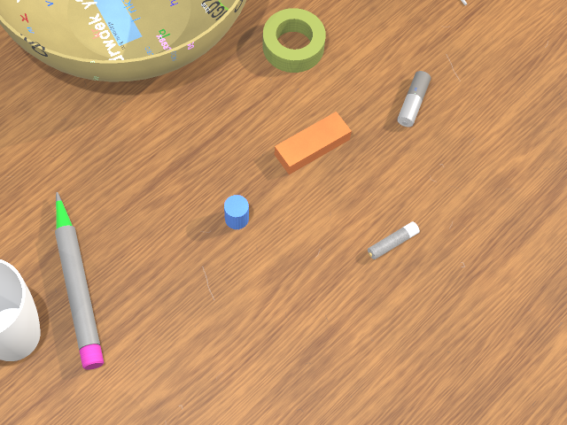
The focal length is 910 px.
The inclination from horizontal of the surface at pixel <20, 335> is 86 deg.
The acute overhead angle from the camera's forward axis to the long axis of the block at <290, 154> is 52 deg.
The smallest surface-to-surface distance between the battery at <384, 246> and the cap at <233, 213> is 10 centimetres.
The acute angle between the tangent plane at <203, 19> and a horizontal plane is 34 deg.
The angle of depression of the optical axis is 66 deg.
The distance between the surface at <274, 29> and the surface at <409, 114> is 14 centimetres.
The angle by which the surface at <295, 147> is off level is 0 deg.
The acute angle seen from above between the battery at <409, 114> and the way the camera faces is 17 deg.
